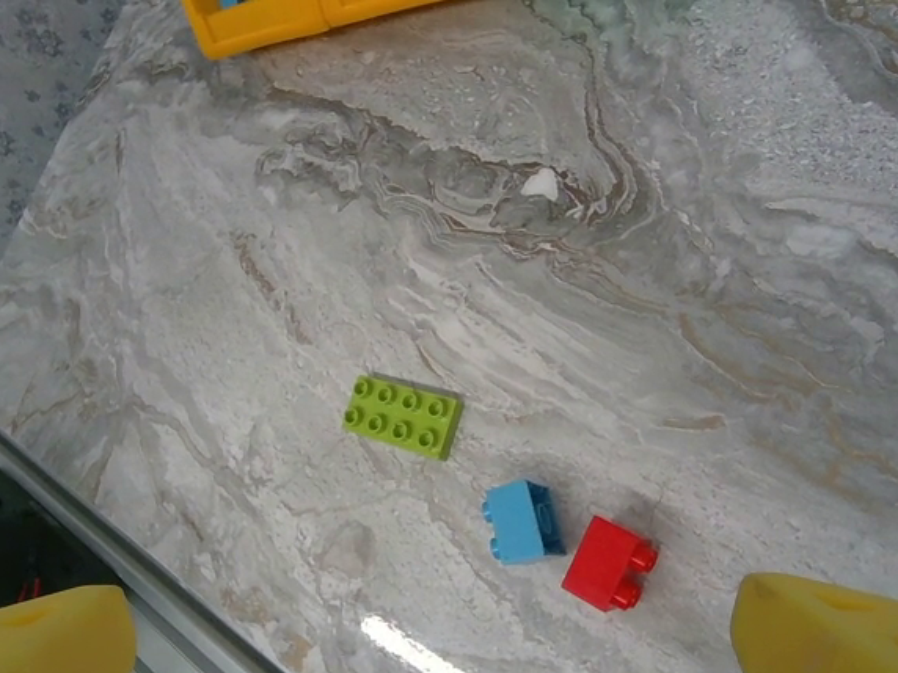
**Question:** Let's figure out how wide the loose lime lego at pixel (402, 418) is.
**Answer:** ~3.3 centimetres

**Question:** How far back from the lens is the loose lime lego at pixel (402, 418)?
**Answer:** ~32.0 centimetres

**Question:** How far back from the lens is the loose blue lego at pixel (523, 521)?
**Answer:** ~25.3 centimetres

**Question:** Give the depth of the loose red lego at pixel (608, 563) relative to the camera.
**Answer:** ~23.3 centimetres

